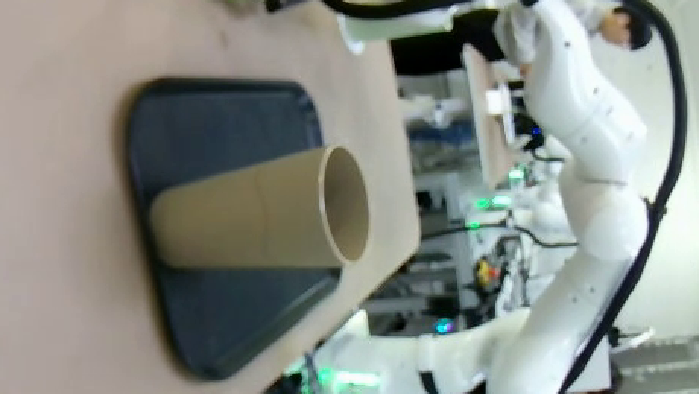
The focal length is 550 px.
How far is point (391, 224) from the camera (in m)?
0.945
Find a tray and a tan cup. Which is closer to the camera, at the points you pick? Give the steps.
Tray: at (221, 128), depth ~ 51.7 cm
Tan cup: at (259, 219), depth ~ 36.5 cm
Compare the depths: 36.5 < 51.7
Answer: tan cup
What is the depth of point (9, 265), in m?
0.299
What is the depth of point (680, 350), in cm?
463.6
